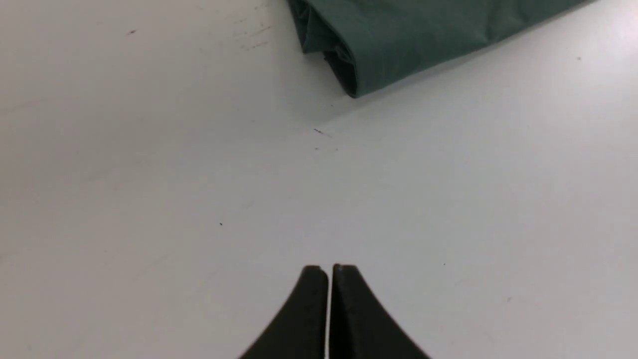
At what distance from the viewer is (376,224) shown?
0.31 metres

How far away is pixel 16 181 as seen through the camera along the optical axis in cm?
29.7

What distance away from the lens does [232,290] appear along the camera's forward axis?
0.29 metres

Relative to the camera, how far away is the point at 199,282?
29.4cm

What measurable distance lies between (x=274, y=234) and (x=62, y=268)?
0.14 m

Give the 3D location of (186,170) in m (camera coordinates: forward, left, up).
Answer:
(0.309, 0.092, 0.010)

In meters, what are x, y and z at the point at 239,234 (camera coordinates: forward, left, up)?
(0.303, 0.055, -0.033)

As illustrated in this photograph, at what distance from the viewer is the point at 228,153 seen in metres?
0.31

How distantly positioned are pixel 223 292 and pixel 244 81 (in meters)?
0.15

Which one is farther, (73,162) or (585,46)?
(585,46)

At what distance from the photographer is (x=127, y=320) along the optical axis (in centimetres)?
28.5

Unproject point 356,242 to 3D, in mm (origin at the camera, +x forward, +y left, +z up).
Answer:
(310, -24, -39)

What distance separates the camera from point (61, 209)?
29.5 cm

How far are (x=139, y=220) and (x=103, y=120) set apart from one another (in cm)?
7.4

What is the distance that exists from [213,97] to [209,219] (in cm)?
8.7

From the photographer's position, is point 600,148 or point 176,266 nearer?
point 176,266

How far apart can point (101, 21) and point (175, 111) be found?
8.7 cm

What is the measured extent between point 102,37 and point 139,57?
0.03 m

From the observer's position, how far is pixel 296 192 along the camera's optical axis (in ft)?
1.03

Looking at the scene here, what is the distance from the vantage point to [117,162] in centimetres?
30.5
